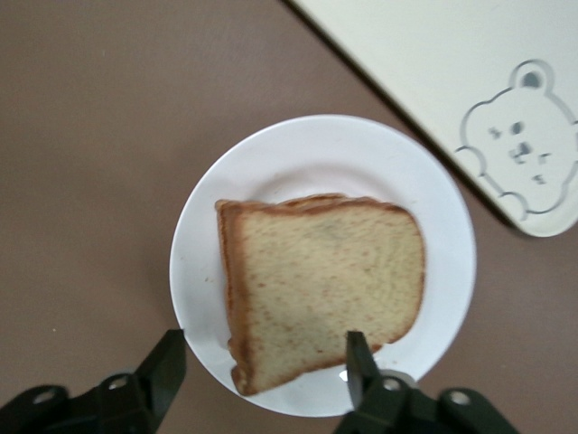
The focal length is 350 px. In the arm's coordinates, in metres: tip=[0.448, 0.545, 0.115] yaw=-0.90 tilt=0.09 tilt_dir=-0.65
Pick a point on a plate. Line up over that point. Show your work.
Plate: pixel (305, 155)
Going straight down, the gripper lands at: (265, 300)
Gap right in the image ≈ 0.031 m
Gap up in the image ≈ 0.095 m
Image right, in the arm's axes = (cos(yaw), sin(yaw)) = (cos(-0.90), sin(-0.90)) = (0.622, -0.783)
Image up, in the arm's axes = (-sin(yaw), cos(yaw)) = (0.783, 0.622)
Move = gap right × image right + gap up × image up = 0.031 × (0.622, -0.783) + 0.095 × (0.783, 0.622) = (0.094, 0.035) m
New position = tip + move = (0.448, 0.545) + (0.094, 0.035) = (0.542, 0.580) m
Distance to move = √(0.094² + 0.035²) = 0.100 m
Already lined up (within 0.02 m)? 0.100 ≥ 0.02, so no
